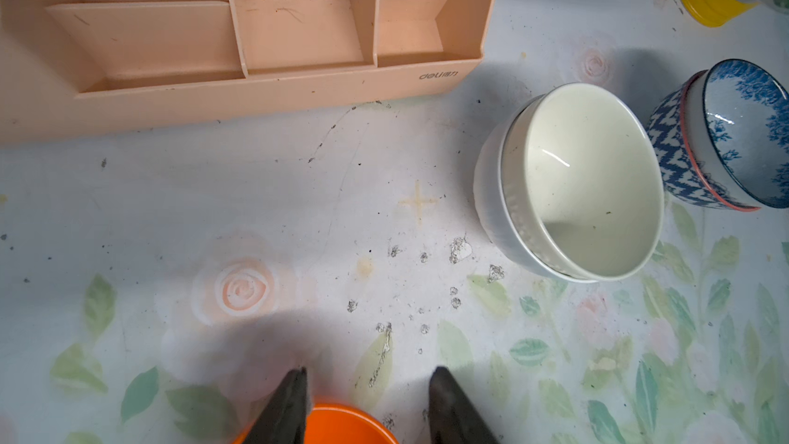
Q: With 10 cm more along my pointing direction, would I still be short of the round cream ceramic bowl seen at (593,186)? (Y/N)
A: Y
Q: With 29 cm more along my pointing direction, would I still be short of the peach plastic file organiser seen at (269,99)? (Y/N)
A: N
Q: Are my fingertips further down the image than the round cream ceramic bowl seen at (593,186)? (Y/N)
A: Y
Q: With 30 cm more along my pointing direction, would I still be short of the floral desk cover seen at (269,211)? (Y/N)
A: N
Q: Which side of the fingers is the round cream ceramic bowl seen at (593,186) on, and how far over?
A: Right: 16.4 cm
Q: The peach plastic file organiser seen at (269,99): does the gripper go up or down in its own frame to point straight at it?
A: Up
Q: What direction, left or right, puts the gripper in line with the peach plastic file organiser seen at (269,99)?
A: Left
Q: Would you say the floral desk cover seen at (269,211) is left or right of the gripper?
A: Left
